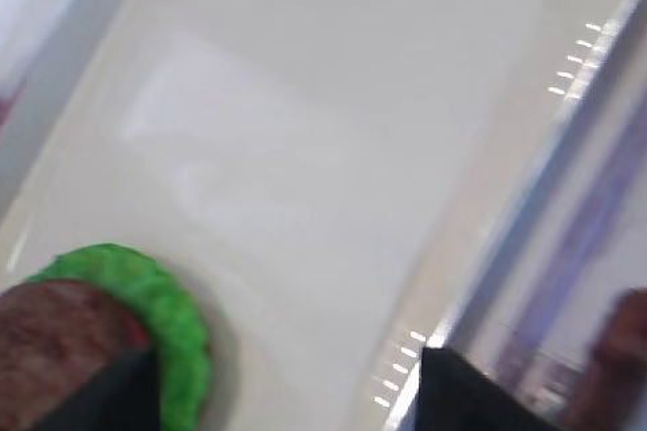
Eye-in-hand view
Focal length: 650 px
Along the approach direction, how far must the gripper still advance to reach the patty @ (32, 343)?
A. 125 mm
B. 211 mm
A

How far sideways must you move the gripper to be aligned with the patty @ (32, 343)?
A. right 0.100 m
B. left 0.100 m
B

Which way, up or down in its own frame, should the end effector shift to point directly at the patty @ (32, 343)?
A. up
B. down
B

